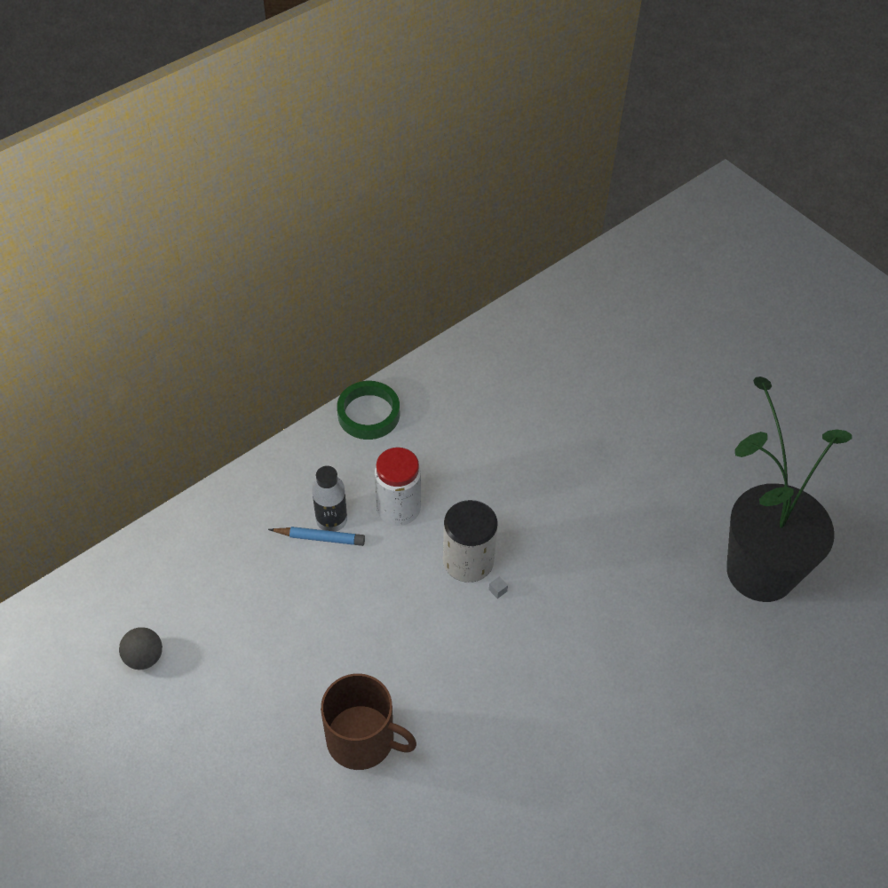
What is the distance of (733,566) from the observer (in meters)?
1.669

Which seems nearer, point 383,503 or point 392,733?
point 392,733

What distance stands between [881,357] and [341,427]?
2.929 feet

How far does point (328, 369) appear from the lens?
2.339 m

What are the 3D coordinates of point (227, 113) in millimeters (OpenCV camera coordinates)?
(-313, -479, 1731)

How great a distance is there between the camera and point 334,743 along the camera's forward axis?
1500 millimetres

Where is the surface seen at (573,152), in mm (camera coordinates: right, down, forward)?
(260, -586, 2402)

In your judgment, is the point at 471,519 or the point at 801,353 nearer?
the point at 471,519

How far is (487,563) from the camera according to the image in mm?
1680

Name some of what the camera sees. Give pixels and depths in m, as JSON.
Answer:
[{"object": "marker", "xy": [321, 535], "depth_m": 1.733}, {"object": "bottle", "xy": [329, 500], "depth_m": 1.687}]

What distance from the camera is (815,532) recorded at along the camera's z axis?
5.314 ft

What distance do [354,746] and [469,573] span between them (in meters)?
0.316

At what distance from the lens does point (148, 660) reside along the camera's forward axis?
159.1 cm

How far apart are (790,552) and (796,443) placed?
0.310 meters

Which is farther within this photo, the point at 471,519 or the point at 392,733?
the point at 471,519

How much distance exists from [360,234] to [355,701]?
0.898 meters

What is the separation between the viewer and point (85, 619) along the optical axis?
5.467 feet

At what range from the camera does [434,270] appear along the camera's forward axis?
235.5 cm
